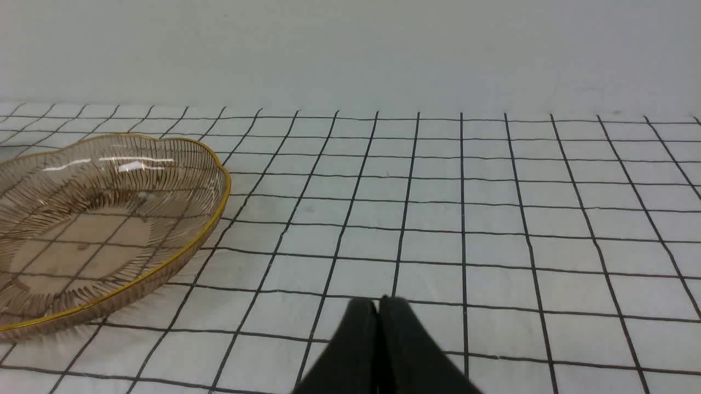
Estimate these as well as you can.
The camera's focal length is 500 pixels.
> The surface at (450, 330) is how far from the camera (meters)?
Depth: 0.313 meters.
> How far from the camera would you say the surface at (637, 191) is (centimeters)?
Roughly 43.0 centimeters from the viewpoint.
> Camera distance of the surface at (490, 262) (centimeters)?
It's roughly 36.5 centimeters from the lens.
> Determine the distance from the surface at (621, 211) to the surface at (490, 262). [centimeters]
My estimate is 13.0 centimeters.
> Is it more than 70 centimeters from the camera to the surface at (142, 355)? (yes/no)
no
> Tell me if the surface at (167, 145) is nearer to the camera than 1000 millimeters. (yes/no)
yes
